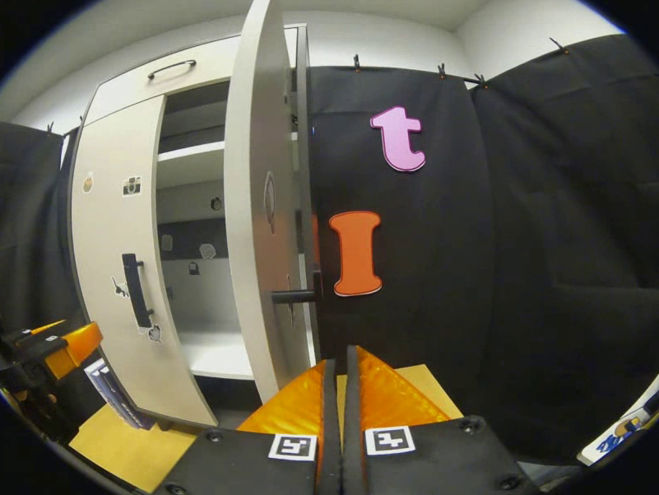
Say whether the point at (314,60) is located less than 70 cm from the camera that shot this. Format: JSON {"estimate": true}
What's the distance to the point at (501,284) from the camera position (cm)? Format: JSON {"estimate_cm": 43.0}
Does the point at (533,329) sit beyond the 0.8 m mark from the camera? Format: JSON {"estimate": false}
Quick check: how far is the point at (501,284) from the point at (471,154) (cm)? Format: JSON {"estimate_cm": 29.1}
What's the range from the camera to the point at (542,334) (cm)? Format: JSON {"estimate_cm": 33.4}
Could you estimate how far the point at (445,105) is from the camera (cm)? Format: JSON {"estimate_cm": 40.9}
